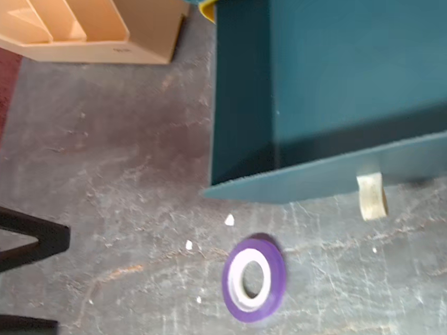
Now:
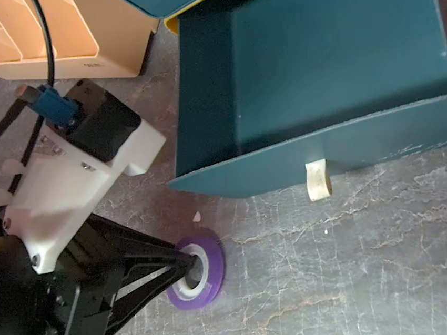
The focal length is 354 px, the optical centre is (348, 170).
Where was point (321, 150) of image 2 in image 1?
[377, 163]
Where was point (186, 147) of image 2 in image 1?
[221, 147]
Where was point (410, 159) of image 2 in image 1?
out of view
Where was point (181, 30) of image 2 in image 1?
[217, 17]
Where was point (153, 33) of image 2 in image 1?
[185, 17]
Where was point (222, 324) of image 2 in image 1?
out of view
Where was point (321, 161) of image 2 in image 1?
[376, 175]
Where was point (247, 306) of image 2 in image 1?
[284, 324]
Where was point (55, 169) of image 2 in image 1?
moved
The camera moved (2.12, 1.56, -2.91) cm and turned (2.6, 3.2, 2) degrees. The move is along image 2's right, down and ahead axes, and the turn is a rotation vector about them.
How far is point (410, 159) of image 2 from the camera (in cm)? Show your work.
Same point in image 1: out of view, so can't triangulate
Depth ≈ 23.0 cm
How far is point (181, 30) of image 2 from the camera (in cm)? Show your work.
Same point in image 1: (217, 17)
Lens distortion: small, but non-square pixels can throw off triangulation
Depth ≈ 25.8 cm
